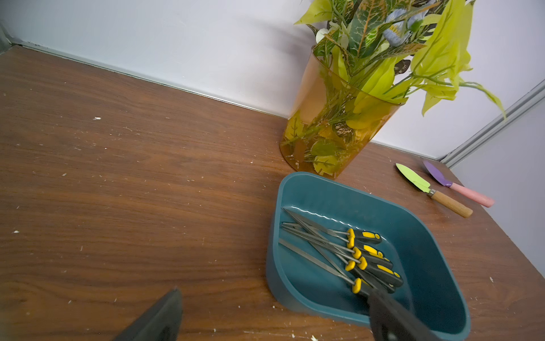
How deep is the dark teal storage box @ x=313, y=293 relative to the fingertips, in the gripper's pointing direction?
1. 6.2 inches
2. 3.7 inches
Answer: 2
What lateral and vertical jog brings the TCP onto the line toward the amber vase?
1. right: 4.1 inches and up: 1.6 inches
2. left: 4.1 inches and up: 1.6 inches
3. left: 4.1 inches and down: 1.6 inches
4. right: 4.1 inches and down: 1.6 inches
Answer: 1
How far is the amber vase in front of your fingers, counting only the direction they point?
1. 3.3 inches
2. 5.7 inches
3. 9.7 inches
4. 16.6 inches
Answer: 3
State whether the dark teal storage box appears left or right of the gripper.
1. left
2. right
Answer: 2
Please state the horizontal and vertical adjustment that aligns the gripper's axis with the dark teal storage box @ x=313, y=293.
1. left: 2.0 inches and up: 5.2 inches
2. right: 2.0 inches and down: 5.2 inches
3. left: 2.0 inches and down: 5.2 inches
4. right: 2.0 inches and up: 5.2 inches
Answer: 2
